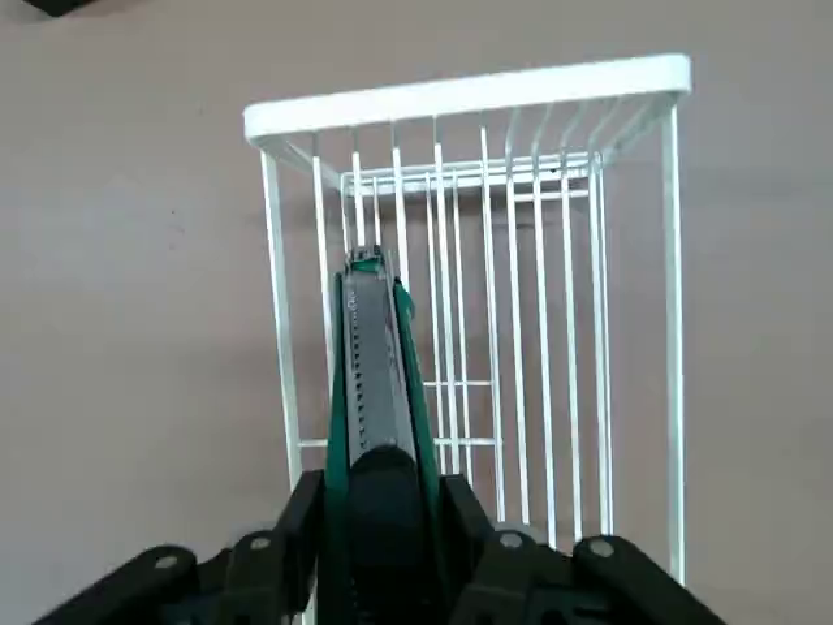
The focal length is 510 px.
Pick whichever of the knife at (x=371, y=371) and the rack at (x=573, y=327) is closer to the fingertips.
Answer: knife
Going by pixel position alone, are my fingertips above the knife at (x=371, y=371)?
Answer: no
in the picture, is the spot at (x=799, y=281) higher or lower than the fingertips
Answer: higher
